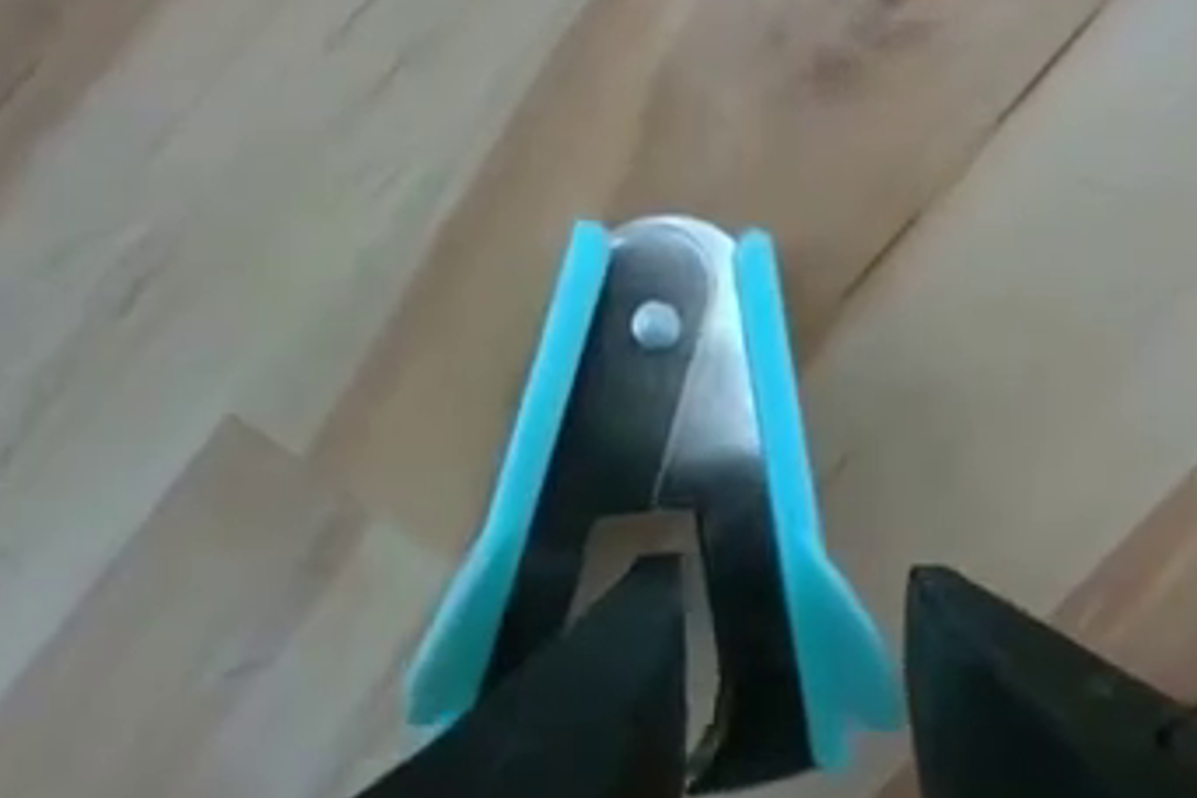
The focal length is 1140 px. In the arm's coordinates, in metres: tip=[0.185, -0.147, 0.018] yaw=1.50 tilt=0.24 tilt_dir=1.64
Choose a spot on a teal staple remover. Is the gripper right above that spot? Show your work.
Teal staple remover: at (659, 421)
Going straight down, the gripper lands at: (800, 611)
Gap right in the image ≈ -0.013 m
Gap up in the image ≈ 0.020 m
Image right, in the arm's axes = (cos(yaw), sin(yaw)) = (cos(1.50), sin(1.50)) = (0.071, 0.997)
Image up, in the arm's axes = (-sin(yaw), cos(yaw)) = (-0.997, 0.071)
Move = gap right * image right + gap up * image up = -0.013 * (0.071, 0.997) + 0.020 * (-0.997, 0.071) = (-0.021, -0.012) m
New position = tip + move = (0.185, -0.147) + (-0.021, -0.012) = (0.164, -0.159) m
Distance to move = sqrt((-0.021)^2 + (-0.012)^2) = 0.024 m
Lined up (within 0.02 m)? 0.024 >= 0.02, so no
